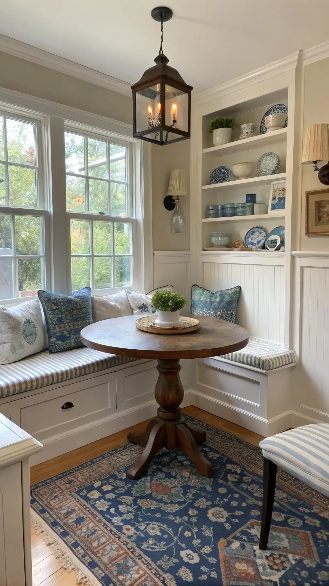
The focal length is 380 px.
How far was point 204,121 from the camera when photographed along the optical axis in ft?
11.4

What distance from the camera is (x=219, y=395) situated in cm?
297

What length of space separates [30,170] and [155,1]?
4.37 ft

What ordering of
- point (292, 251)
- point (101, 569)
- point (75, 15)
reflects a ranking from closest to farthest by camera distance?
1. point (101, 569)
2. point (75, 15)
3. point (292, 251)

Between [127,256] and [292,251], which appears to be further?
[127,256]

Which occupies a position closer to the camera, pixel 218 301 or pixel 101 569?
pixel 101 569

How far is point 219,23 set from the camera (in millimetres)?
2234

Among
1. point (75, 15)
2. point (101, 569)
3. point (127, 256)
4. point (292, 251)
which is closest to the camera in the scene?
point (101, 569)

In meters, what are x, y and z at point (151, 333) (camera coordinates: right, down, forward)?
(-0.07, 0.23, 2.19)

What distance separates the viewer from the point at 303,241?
271cm

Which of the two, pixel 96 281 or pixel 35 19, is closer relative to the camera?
pixel 35 19

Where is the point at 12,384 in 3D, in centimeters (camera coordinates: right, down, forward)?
(-83, 50, 204)

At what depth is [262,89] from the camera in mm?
2895

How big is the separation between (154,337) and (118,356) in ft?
1.97

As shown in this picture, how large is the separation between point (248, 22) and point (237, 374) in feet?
7.46

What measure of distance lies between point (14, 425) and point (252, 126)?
9.52ft

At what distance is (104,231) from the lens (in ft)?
10.3

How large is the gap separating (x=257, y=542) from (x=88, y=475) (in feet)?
3.20

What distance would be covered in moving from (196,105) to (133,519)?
10.7 ft

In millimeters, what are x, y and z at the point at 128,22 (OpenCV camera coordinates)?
(-216, -1599, 2227)

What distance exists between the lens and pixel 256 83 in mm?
2934

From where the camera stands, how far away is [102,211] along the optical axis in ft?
10.3

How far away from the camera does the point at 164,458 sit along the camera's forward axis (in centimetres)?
232
